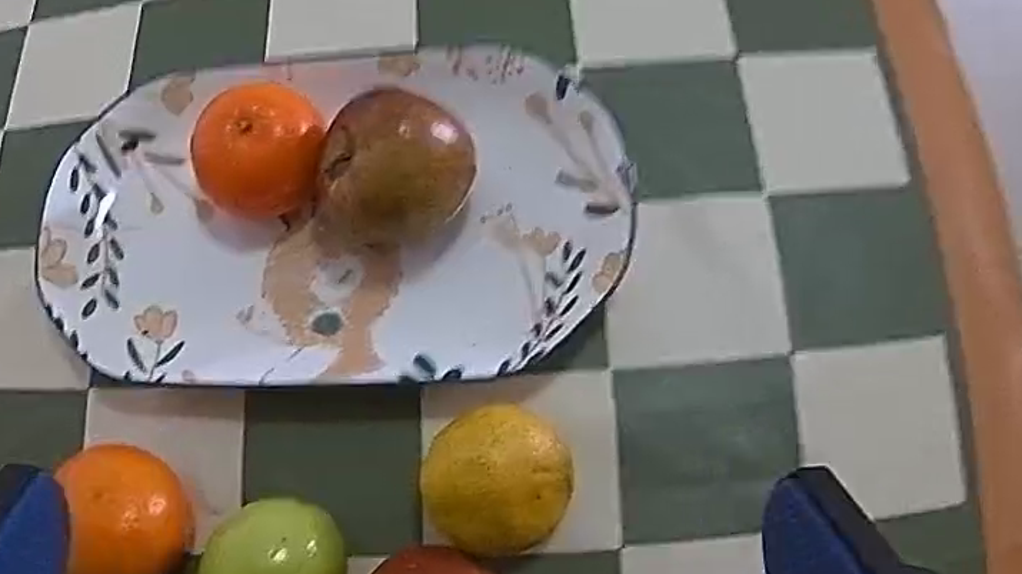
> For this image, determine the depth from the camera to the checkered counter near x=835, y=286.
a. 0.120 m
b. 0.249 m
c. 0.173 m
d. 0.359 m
d
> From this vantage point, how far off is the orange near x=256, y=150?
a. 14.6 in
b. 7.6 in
a
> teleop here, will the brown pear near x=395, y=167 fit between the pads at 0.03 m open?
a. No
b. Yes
a
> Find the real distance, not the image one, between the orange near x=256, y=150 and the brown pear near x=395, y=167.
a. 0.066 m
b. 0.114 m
a
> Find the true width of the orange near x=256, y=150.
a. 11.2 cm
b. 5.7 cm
b
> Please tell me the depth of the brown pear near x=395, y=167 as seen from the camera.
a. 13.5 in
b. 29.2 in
a
